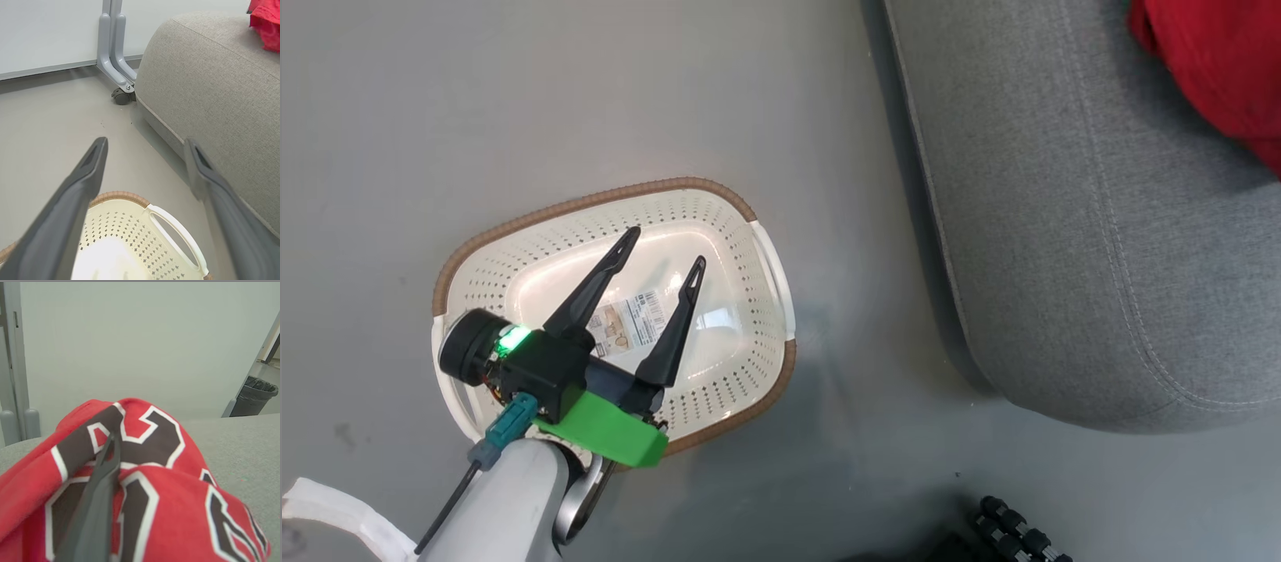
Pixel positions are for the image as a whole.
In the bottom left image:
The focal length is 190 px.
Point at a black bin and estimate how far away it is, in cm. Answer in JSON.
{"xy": [256, 395], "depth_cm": 91.7}
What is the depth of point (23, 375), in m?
0.513
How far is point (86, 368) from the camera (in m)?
0.570
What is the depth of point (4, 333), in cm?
44.7
